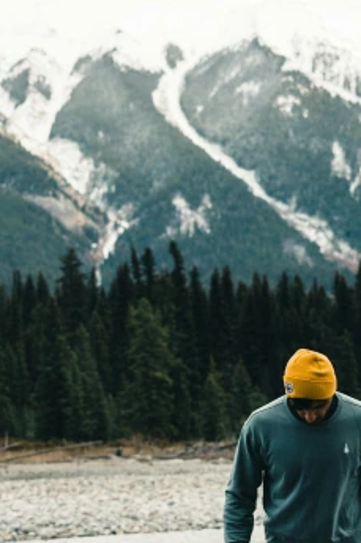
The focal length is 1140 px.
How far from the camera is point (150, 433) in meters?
73.1

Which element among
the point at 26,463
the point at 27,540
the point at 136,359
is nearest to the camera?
the point at 27,540

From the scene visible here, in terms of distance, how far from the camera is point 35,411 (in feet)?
246

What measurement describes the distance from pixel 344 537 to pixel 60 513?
23.2 metres

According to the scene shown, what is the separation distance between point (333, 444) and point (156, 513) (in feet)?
75.7

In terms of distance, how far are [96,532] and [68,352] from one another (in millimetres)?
52113

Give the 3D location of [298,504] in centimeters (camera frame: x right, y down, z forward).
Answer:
(72, 141, 680)

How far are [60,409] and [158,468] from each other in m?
21.9

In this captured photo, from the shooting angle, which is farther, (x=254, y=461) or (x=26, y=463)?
(x=26, y=463)

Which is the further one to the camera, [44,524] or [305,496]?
[44,524]

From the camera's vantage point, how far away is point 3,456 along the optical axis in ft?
183

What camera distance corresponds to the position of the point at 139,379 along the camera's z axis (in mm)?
74264

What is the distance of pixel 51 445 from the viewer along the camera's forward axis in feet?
218

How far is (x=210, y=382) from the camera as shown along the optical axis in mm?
79038

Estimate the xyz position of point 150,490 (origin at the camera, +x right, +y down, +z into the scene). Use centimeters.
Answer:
(-101, 729, 3746)

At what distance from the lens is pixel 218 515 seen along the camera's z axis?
29234 mm

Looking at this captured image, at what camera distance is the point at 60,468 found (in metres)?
50.2

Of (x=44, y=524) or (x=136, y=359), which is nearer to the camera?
(x=44, y=524)

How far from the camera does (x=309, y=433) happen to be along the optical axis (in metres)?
6.80

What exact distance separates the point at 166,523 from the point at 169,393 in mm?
48341

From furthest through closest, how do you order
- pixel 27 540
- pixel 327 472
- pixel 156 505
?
pixel 156 505, pixel 27 540, pixel 327 472

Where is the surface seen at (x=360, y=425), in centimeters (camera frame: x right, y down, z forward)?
(110, 94, 686)

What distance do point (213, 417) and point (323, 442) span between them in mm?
71597
